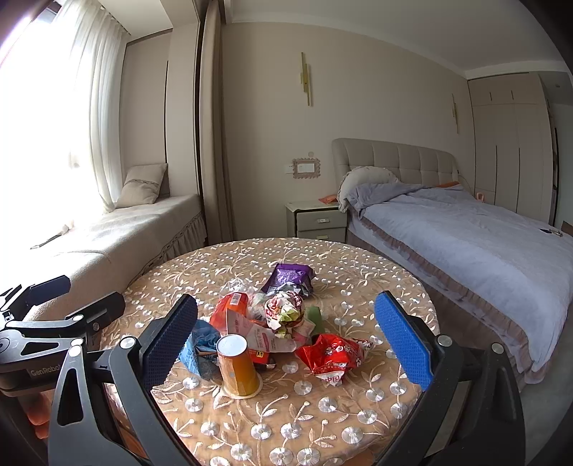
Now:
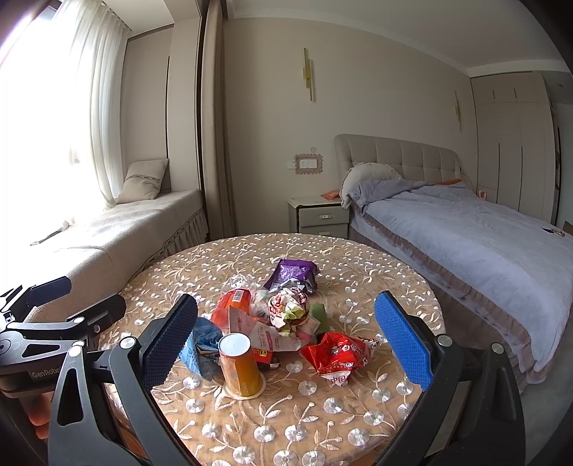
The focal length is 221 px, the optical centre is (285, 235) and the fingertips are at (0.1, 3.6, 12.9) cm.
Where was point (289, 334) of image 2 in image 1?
[285, 336]
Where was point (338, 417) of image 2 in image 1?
[332, 416]
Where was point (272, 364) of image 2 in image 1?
[269, 364]
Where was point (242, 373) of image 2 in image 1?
[239, 373]
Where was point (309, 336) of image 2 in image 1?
[304, 338]
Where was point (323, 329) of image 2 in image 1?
[318, 331]
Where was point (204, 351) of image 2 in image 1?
[203, 352]
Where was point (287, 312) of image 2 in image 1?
[282, 315]
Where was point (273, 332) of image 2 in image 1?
[269, 333]
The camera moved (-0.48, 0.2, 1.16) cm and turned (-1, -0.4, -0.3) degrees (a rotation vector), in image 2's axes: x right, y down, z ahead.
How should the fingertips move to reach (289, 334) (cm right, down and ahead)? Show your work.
Match in image 1: (285, 336)
Lens distortion: small
With the camera's turn undone = (285, 336) rotated by (1, 0.4, 0.3) degrees = (286, 331)
Parallax in x = 286 − 289 = -3 px, too small to triangulate
Estimated depth ≈ 28.7 cm
Right of the camera ≈ 0.5 cm
Down from the camera ≈ 13.9 cm
Offset = (right, down, depth) − fingertips = (0.5, 13.9, 28.7) − (0.1, 3.6, 12.9) = (0.4, 10.3, 15.8) cm
Would the fingertips close on that exact spot? no
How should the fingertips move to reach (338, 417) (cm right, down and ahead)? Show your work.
Match in image 1: (332, 416)
Lens distortion: too large to triangulate
Estimated depth ≈ 18.7 cm
Right of the camera ≈ 6.2 cm
Down from the camera ≈ 21.3 cm
Offset = (right, down, depth) − fingertips = (6.2, 21.3, 18.7) − (0.1, 3.6, 12.9) = (6.1, 17.7, 5.8) cm
Would the fingertips close on that exact spot? no
